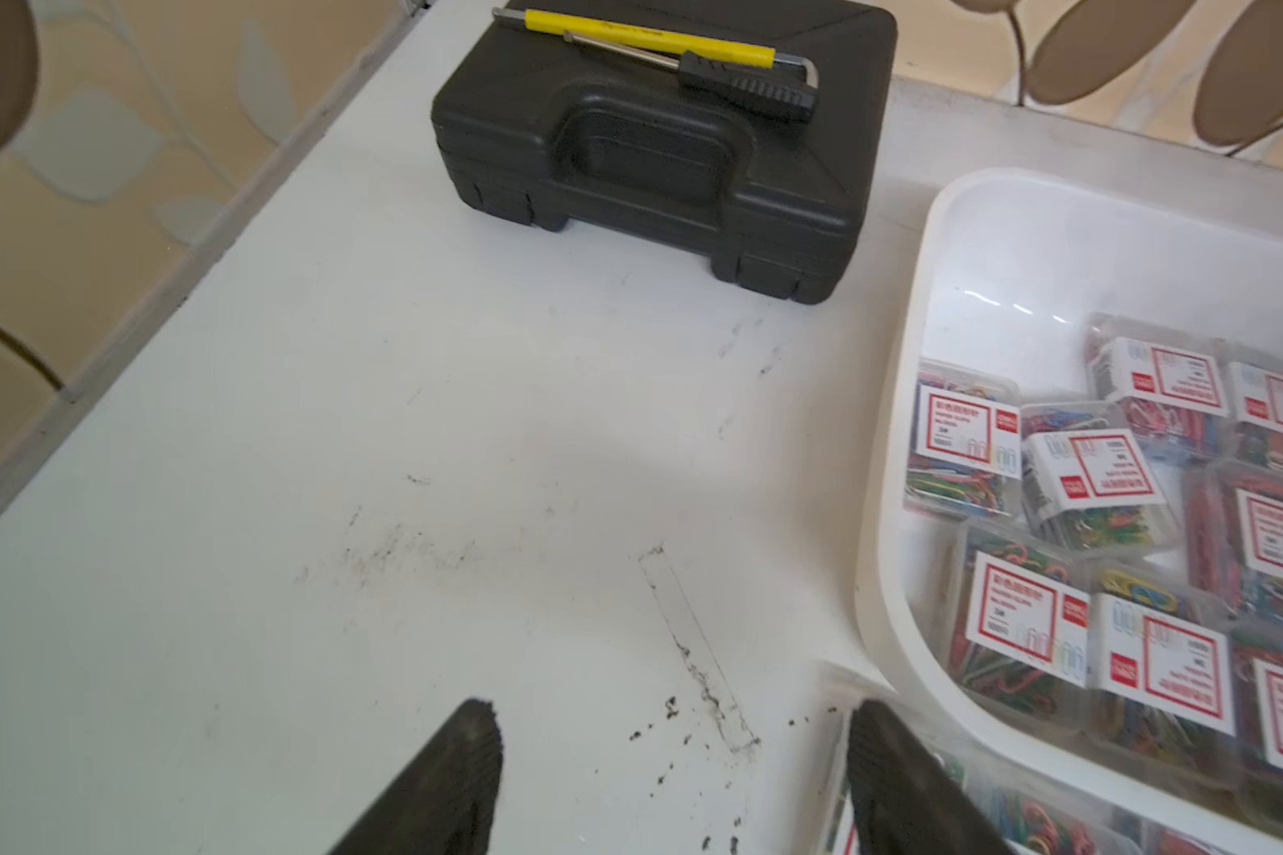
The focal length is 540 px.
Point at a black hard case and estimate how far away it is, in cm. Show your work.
Position in the image: (573, 132)
Edges: (460, 65), (873, 164)
Size in the image = sqrt((873 - 460)**2 + (164 - 65)**2) = 425 px
Actual size ~ 22.4 cm
Depth = focal length * actual size / size in the image = 540 * 22.4 / 425 = 28.5 cm
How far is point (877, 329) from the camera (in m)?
0.306
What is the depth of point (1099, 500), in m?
0.236
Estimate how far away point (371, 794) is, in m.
0.204
